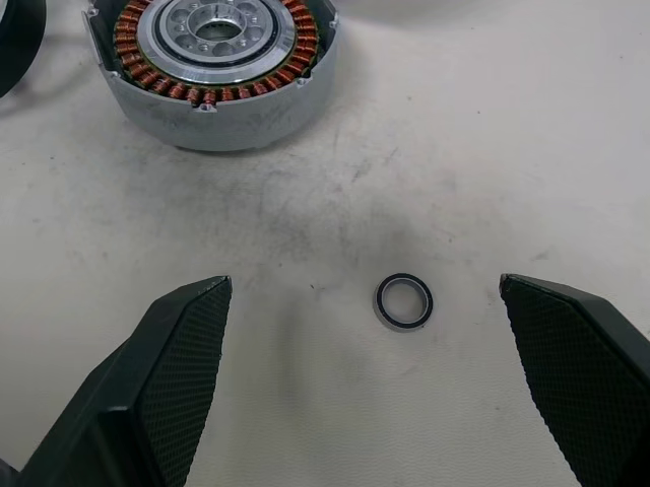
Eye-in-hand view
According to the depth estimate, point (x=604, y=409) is 65 millimeters from the camera.
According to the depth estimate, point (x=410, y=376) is 128 millimeters from the camera.
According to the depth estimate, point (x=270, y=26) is 153 millimeters from the camera.
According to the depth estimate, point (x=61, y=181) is 145 millimeters from the camera.
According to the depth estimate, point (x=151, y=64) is 143 millimeters from the camera.
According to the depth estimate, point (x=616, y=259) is 151 millimeters from the camera.
